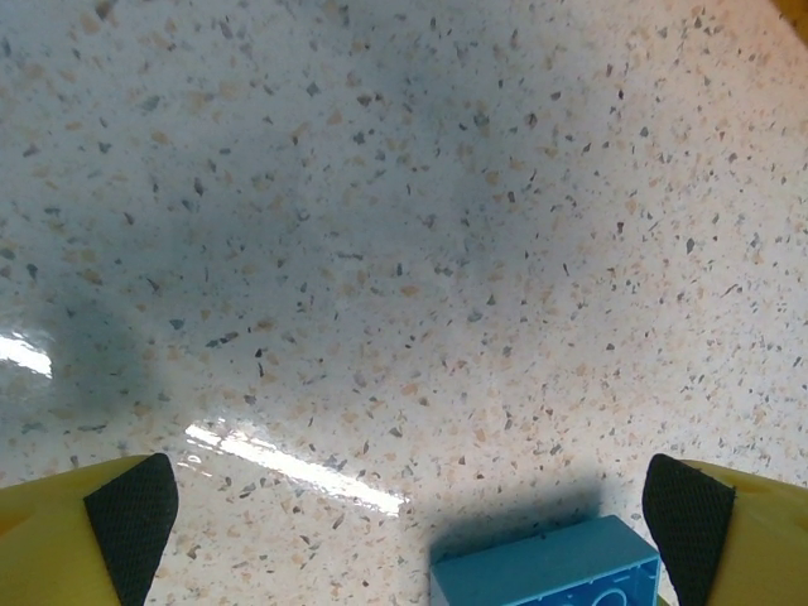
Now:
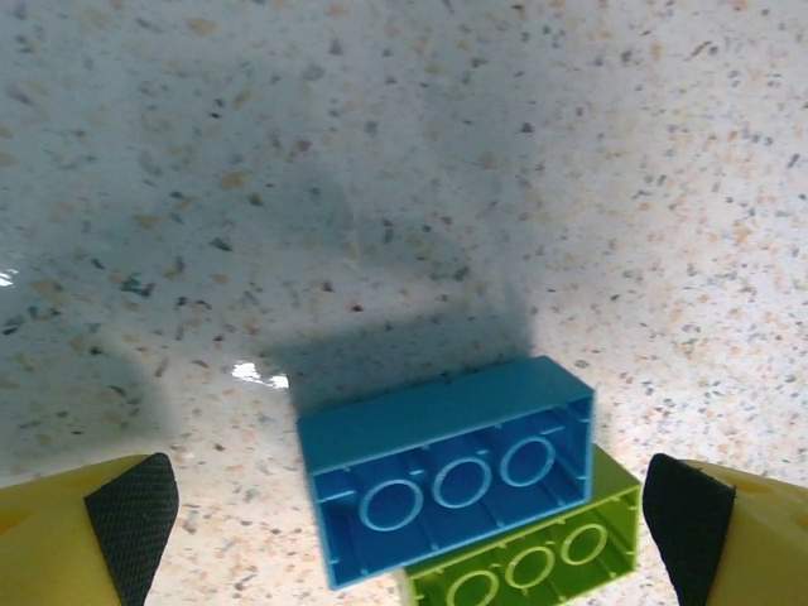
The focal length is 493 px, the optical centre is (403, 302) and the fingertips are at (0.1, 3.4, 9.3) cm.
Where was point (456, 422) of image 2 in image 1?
[561, 578]
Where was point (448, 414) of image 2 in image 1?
[553, 570]
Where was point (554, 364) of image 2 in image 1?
[621, 523]
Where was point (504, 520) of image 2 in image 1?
out of view
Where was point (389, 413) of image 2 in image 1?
[506, 565]
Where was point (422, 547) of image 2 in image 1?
out of view
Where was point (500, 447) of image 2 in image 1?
[587, 595]
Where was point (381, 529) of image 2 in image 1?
out of view
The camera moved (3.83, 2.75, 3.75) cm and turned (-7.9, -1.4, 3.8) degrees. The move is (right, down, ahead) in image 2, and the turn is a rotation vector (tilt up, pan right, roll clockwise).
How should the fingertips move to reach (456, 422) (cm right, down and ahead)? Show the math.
Match in image 1: (561, 578)
Lens distortion: small
Without the rotation = (561, 578) rotated by (7.9, 1.4, -3.8) degrees = (579, 486)
Disparity in x = 579 - 456 = 123 px
Pixels from centre = 579 - 403 = 176 px
Depth = (focal length * move right - pixels from centre * move ahead) / disparity = (493 * 3.83 - 176 * 3.75) / 123 = (1888.19 - 660) / 123 = 1228.19 / 123 = 10.0 cm
Right of the camera = (x - centre x) * depth / focal length = (456 - 403) * 10.0 / 493 = 1.1 cm
Down from the camera = (y - centre y) * depth / focal length = (422 - 302) * 10.0 / 493 = 2.4 cm
Offset = (right, down, depth) - fingertips = (1.1, 2.4, 10.0) - (0.1, 3.4, 9.3) = (1.0, -1.0, 0.7) cm
If I closed now, would that point be between the fingertips? maybe
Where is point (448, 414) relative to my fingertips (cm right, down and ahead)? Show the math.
Match in image 1: (553, 570)
Lens distortion: small
Without the rotation = (553, 570) rotated by (7.9, 1.4, -3.8) degrees = (571, 479)
Disparity in x = 571 - 448 = 123 px
Pixels from centre = 571 - 403 = 168 px
Depth = (focal length * move right - pixels from centre * move ahead) / disparity = (493 * 3.83 - 168 * 3.75) / 123 = (1888.19 - 630) / 123 = 1258.19 / 123 = 10.2 cm
Right of the camera = (x - centre x) * depth / focal length = (448 - 403) * 10.2 / 493 = 0.9 cm
Down from the camera = (y - centre y) * depth / focal length = (414 - 302) * 10.2 / 493 = 2.3 cm
Offset = (right, down, depth) - fingertips = (0.9, 2.3, 10.2) - (0.1, 3.4, 9.3) = (0.8, -1.1, 0.9) cm
If I closed now, would that point be between the fingertips? maybe
